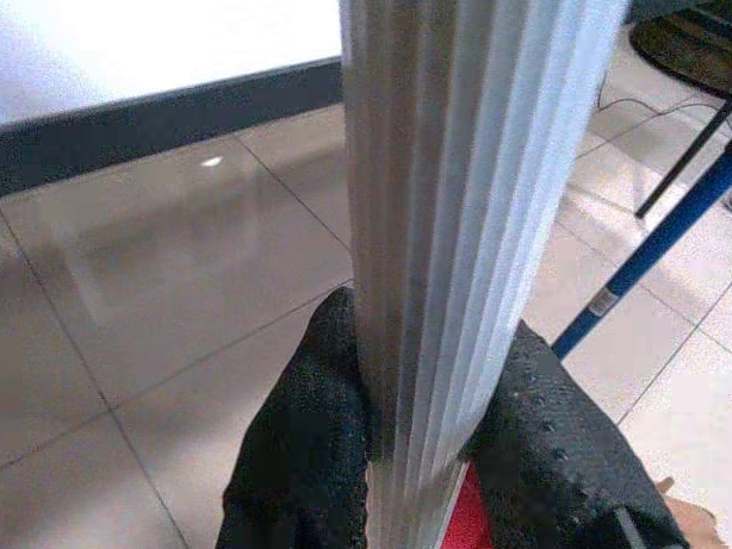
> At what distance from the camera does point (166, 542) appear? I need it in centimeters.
Approximately 67 cm.
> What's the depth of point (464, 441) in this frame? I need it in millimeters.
Point (464, 441) sits about 71 mm away.
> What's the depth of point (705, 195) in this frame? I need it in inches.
That's 14 in.
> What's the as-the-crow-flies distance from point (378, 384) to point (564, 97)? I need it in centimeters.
roughly 4 cm
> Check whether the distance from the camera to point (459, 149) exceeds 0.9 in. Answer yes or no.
Yes
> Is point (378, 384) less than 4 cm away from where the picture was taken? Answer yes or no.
No
